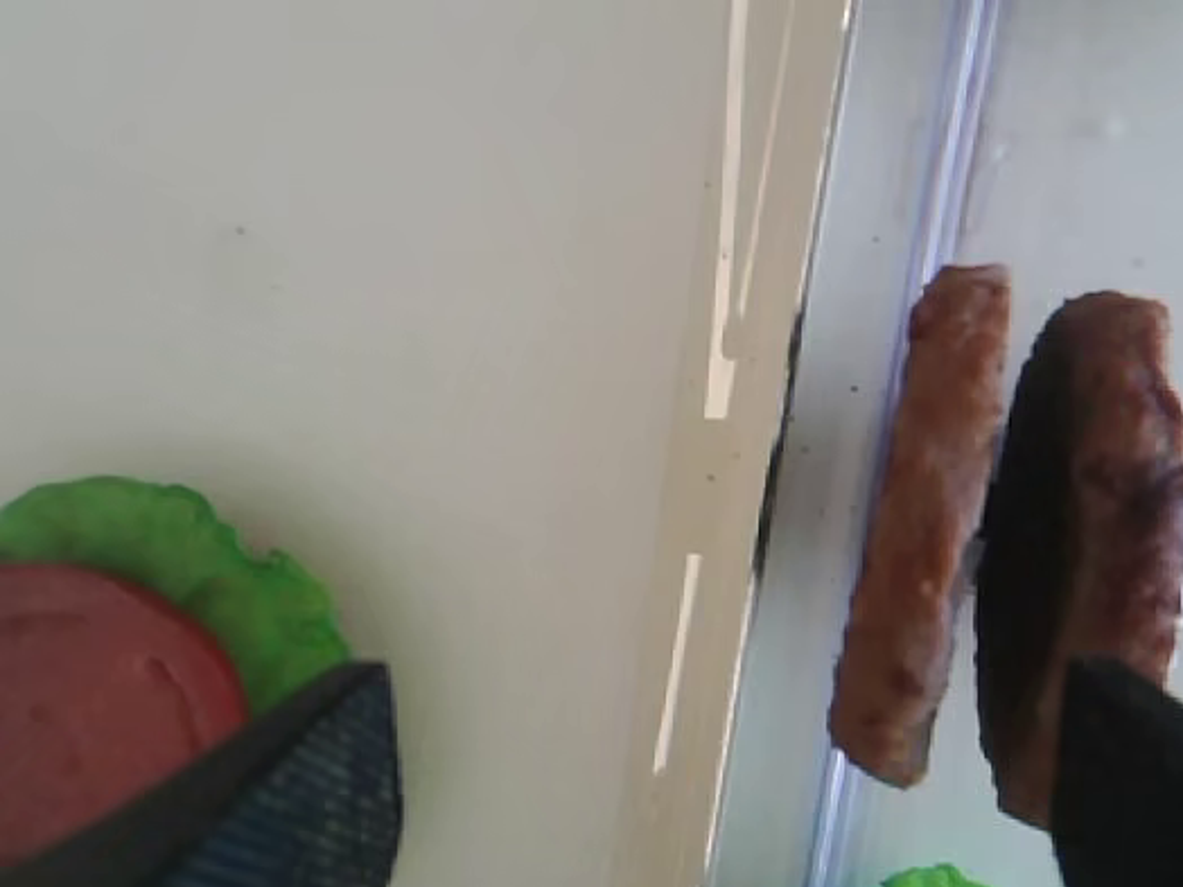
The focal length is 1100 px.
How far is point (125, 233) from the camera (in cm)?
25.1
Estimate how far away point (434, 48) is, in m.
0.24
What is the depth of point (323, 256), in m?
0.25
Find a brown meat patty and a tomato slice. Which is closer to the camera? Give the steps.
Brown meat patty: at (890, 678), depth ≈ 15.8 cm
Tomato slice: at (118, 689), depth ≈ 23.6 cm
Comparison: 15.8 < 23.6
Closer to the camera: brown meat patty
